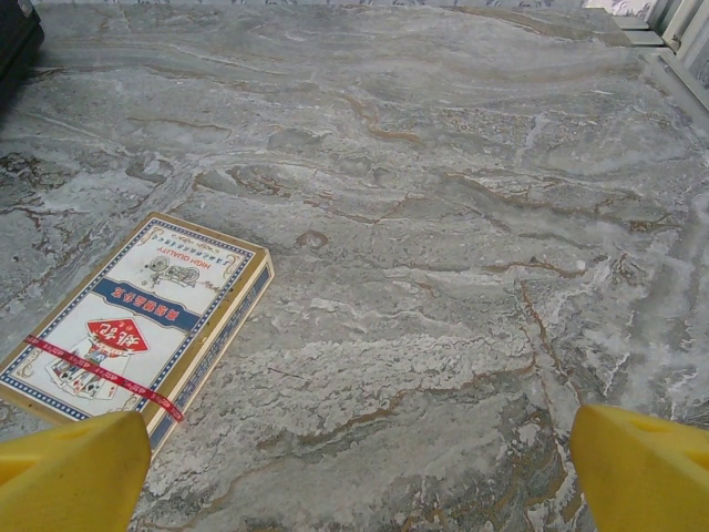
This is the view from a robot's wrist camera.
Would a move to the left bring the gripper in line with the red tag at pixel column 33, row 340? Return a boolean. True
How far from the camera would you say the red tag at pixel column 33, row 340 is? 15.0 centimetres
